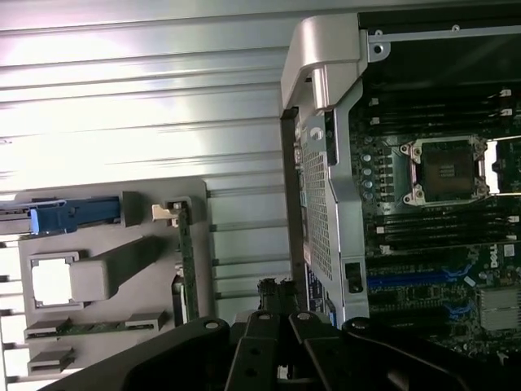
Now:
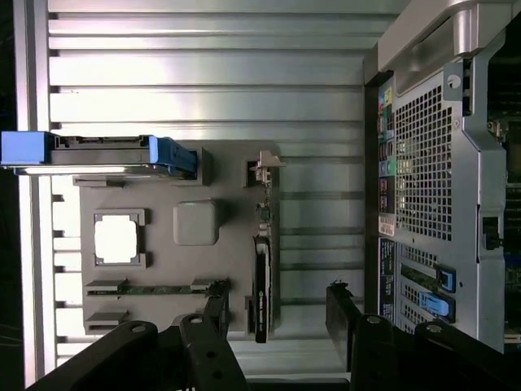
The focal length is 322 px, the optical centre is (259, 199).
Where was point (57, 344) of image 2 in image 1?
[7, 385]
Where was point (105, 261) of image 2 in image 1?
[44, 304]
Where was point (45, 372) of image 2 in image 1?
out of view
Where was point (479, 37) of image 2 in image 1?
[330, 96]
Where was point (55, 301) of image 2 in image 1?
[3, 344]
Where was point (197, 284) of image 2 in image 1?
[132, 320]
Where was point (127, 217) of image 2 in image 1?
[62, 260]
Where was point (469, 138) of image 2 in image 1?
[332, 187]
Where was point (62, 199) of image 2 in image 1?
[5, 246]
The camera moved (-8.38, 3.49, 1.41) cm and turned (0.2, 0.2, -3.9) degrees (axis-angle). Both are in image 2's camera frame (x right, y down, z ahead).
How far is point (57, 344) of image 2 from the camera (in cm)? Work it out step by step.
Same point in image 1: (7, 385)
Lens distortion: small
Corrected for the turn = (7, 385) rotated by (-0.2, -0.2, 3.9) degrees = (-7, 369)
Shift in x = -7 - 57 = -64 px
Pixels from centre = -7 - 259 = -266 px
Depth = (focal length × move right - pixels from centre × move ahead) / shift = (322 × (-8.38) - (-266) × 1.41) / (-64) = (-2698.36 - (-375.06)) / (-64) = -2323.3 / (-64) = 36.3 cm
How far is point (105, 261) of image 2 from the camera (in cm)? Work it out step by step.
Same point in image 1: (44, 304)
Lens distortion: small
Corrected for the turn = (44, 304) rotated by (-0.2, -0.2, 3.9) degrees = (35, 291)
Shift in x = 35 - 105 = -70 px
Pixels from centre = 35 - 259 = -224 px
Depth = (focal length × move right - pixels from centre × move ahead) / shift = (322 × (-8.38) - (-224) × 1.41) / (-70) = (-2698.36 - (-315.84)) / (-70) = -2382.52 / (-70) = 34.0 cm
